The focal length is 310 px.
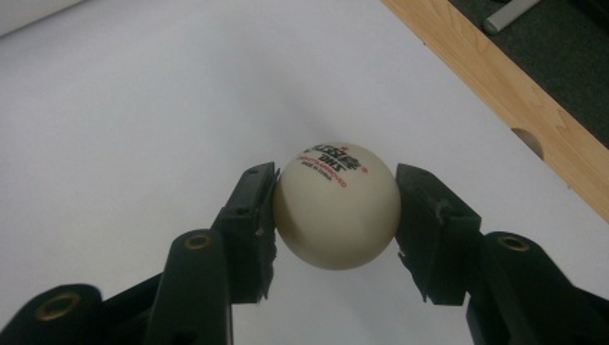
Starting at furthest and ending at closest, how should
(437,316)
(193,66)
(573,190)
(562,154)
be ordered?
(562,154) > (573,190) > (193,66) > (437,316)

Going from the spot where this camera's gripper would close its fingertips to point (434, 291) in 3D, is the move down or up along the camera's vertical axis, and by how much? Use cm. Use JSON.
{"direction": "down", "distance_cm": 2.3}

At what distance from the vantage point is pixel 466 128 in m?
0.307

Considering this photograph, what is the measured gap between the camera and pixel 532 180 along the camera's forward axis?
0.990 feet

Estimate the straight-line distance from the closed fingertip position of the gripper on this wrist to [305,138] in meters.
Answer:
0.169

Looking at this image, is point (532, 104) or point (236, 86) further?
point (532, 104)

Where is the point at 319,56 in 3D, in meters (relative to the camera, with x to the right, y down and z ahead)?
(0.015, -0.113, 0.305)

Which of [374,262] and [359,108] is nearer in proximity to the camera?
[374,262]

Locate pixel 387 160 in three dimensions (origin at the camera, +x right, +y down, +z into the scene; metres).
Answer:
(0.076, -0.011, 0.285)

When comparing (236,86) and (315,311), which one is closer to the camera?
(315,311)

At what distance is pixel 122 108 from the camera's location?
26.0cm

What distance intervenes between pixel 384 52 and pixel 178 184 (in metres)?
0.236

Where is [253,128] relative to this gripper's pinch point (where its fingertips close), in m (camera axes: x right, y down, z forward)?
(-0.053, -0.044, 0.160)

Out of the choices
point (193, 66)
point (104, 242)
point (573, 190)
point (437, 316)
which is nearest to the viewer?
point (104, 242)

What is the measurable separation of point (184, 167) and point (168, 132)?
0.033m

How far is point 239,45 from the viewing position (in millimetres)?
295

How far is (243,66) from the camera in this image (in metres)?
0.289

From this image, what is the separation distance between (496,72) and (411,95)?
13.4 centimetres

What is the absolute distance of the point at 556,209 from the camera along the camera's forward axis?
0.297 metres

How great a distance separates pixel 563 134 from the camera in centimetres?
35.0

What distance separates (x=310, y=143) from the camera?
27.7cm

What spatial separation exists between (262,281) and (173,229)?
0.184 metres

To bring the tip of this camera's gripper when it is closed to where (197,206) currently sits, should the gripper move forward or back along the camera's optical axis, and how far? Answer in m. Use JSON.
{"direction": "forward", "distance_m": 0.134}

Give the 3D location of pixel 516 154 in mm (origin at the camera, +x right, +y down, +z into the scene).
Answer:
(211, -18, 308)

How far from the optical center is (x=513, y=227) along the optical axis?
284mm

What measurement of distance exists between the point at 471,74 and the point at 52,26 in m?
0.419

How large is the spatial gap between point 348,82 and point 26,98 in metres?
0.272
